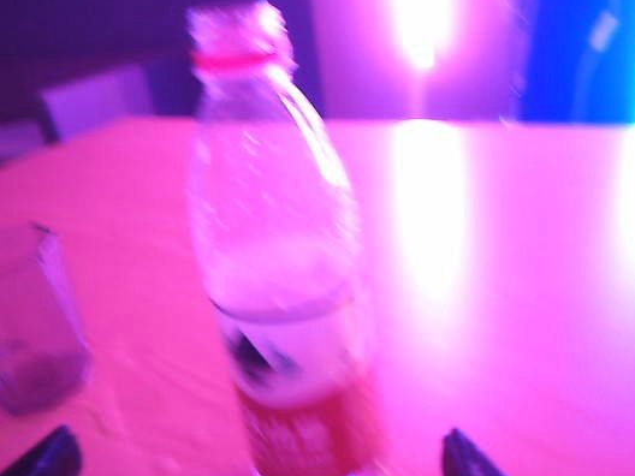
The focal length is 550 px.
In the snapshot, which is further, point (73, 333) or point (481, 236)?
point (481, 236)

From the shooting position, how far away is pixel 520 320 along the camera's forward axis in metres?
0.389

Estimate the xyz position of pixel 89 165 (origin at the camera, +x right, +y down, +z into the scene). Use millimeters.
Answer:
(-356, -114, 855)

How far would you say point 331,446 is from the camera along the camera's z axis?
0.749 ft

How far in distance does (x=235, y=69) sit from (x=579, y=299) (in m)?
0.329

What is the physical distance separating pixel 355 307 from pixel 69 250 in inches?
18.27

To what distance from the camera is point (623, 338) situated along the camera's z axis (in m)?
0.361

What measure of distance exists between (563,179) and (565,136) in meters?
0.149

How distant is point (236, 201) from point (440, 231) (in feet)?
1.188

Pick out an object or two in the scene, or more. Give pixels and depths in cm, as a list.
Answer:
- bottle [284,310]: 20.0 cm
- mug [12,333]: 33.5 cm

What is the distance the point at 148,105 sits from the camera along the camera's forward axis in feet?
6.219

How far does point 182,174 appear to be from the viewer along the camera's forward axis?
2.512ft

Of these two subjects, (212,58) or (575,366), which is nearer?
(212,58)

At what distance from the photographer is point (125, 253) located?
564 mm

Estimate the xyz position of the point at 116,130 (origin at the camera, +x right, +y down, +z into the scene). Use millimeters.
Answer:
(-382, -204, 1038)

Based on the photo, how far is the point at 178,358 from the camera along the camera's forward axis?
0.397 meters

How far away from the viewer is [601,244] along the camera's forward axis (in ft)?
1.535
